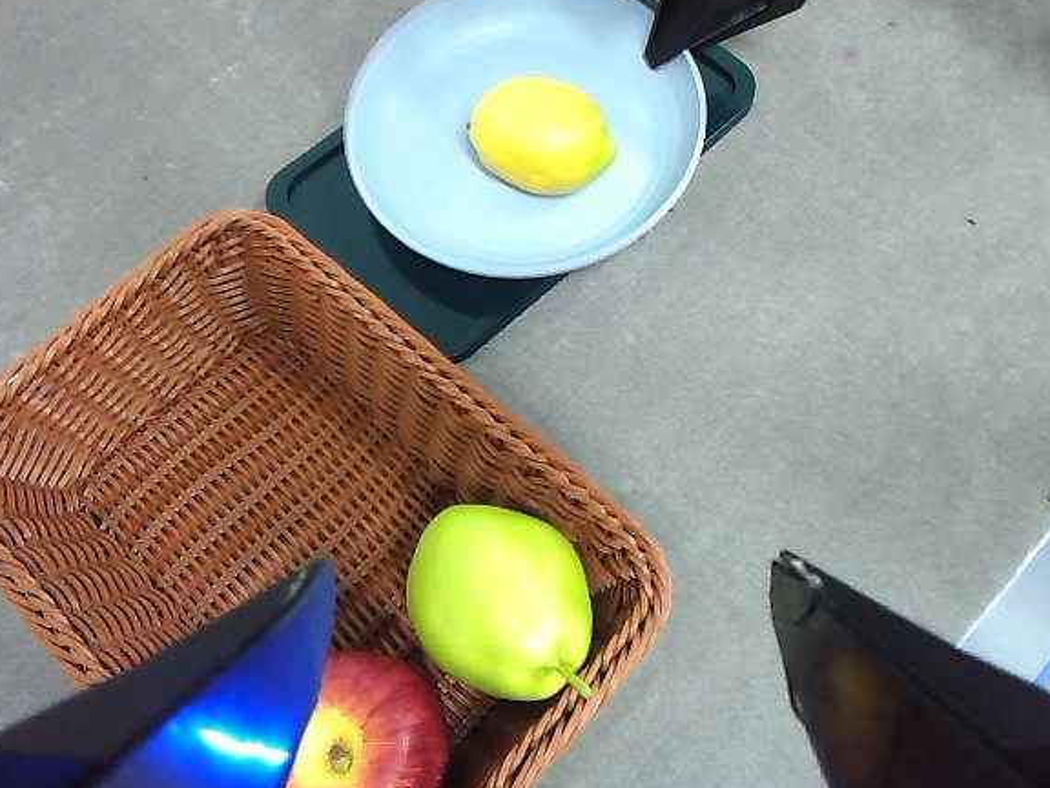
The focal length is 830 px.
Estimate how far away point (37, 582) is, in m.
0.34
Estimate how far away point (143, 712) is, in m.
0.08
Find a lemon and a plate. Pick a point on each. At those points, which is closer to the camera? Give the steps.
Lemon: at (538, 132), depth ≈ 43.9 cm
Plate: at (491, 30), depth ≈ 52.1 cm
Compare the depths: 43.9 < 52.1
Closer: lemon
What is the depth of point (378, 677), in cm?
31.1
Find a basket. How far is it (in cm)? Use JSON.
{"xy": [239, 422], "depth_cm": 42.9}
